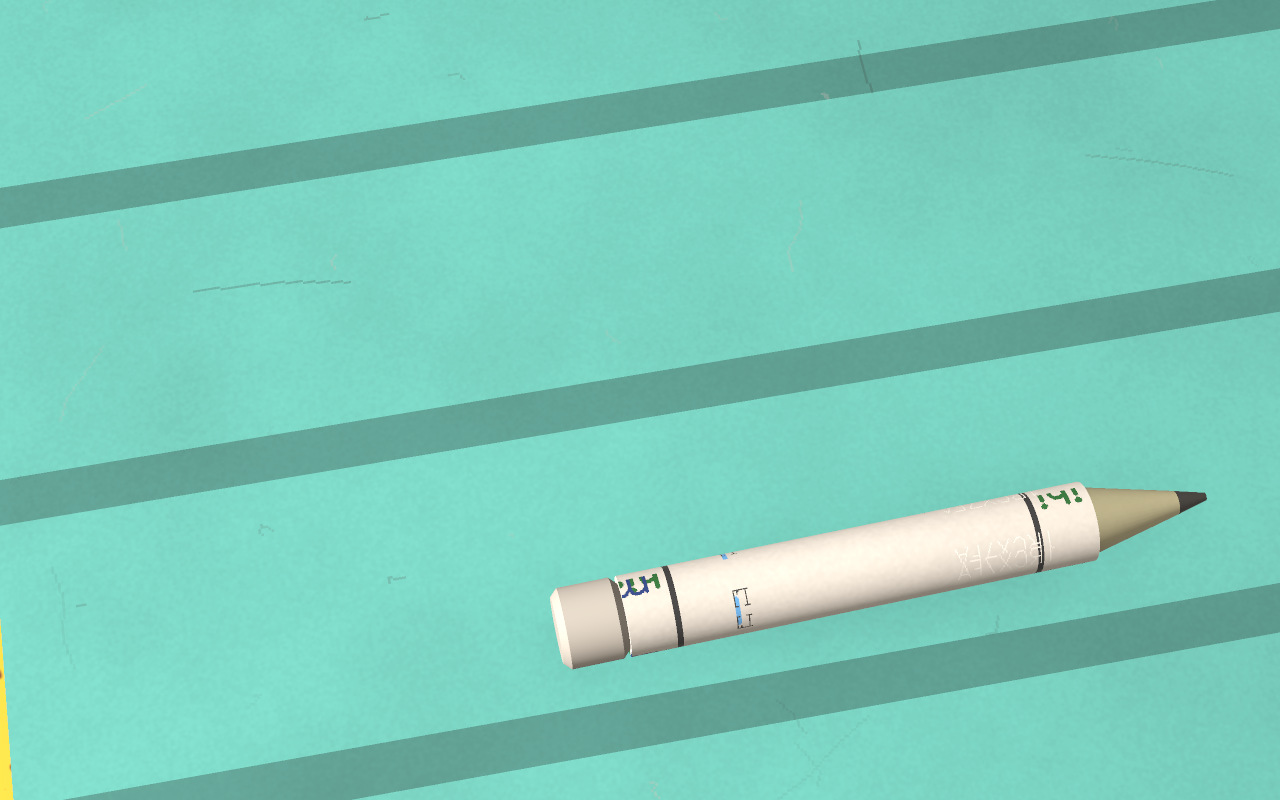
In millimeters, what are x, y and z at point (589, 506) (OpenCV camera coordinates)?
(-7, 15, 306)

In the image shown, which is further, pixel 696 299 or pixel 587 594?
pixel 696 299

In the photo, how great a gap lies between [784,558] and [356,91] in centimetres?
10.0

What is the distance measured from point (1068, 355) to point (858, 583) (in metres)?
0.051

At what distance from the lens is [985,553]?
293 millimetres

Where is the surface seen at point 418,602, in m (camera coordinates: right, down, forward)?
(-0.030, 0.027, 0.300)

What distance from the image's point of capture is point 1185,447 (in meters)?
0.311

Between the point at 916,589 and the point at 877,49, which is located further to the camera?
the point at 877,49

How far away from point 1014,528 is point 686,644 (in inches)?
1.82

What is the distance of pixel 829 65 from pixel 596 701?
4.17 inches

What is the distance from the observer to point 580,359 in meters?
0.316

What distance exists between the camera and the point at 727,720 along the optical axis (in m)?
0.294

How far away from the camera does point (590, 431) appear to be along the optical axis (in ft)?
1.021

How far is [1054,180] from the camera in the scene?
1.078 feet

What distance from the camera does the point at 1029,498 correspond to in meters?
0.297

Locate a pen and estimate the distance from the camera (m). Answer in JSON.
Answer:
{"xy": [850, 569], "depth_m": 0.292}

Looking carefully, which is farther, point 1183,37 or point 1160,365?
point 1183,37

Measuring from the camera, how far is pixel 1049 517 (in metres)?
0.295
